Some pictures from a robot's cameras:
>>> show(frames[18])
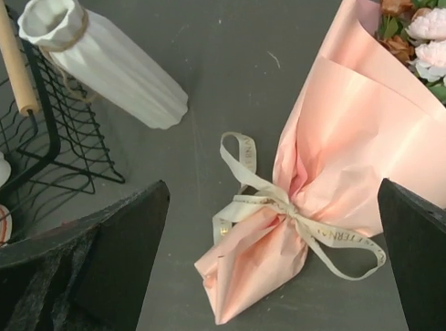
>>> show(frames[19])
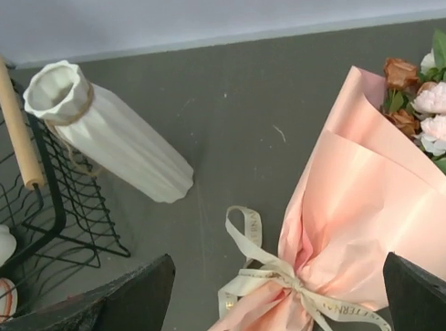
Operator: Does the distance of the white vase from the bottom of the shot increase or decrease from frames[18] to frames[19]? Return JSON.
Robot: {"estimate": "decrease"}
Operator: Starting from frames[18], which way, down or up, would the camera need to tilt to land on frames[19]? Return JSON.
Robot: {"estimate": "up"}
